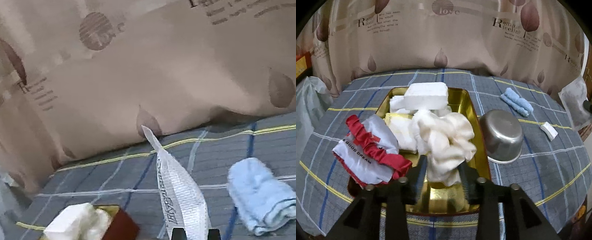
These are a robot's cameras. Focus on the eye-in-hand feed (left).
does the spot at pixel <49, 91> sit further than 37 inches away from the lens
Return a boolean.
False
Which one is more distant from the lens: the rolled blue towel at pixel <264, 195> or the spot at pixel <104, 42>?
The spot at pixel <104, 42>.
What is the direct line distance between the spot at pixel <159, 216> and the rolled blue towel at pixel <264, 195> in inches? Round it.
Approx. 7 inches.
Which of the two, the spot at pixel <35, 208> or the spot at pixel <197, 76>, is further from the camera?
The spot at pixel <35, 208>.
what is distance of the spot at pixel <291, 40> to the camera
Measure in inches. Round it.
Approx. 14 inches.
In three-dimensional space, how far apart are the spot at pixel <197, 76> and the spot at pixel <35, 208> in inches? Round it.
Approx. 22 inches.
Is the spot at pixel <159, 216> nearer to the camera than the spot at pixel <180, 134>, or the other way round?
The spot at pixel <159, 216>.
